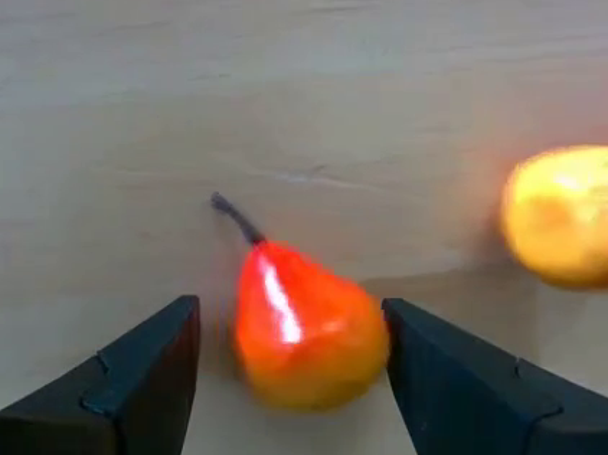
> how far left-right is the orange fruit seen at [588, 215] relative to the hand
Right 5.8 cm.
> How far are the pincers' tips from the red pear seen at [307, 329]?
About 2.1 cm.
